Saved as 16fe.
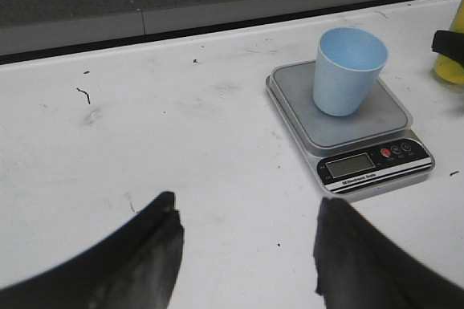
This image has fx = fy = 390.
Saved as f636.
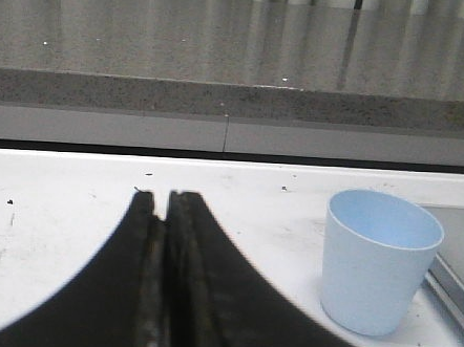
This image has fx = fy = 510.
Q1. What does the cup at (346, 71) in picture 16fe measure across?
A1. Edge to edge, the cup at (346, 71) in picture 16fe spans 6.8 cm.

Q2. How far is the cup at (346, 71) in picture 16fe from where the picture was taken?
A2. Relative to the camera, the cup at (346, 71) in picture 16fe sits at a depth of 40.3 cm.

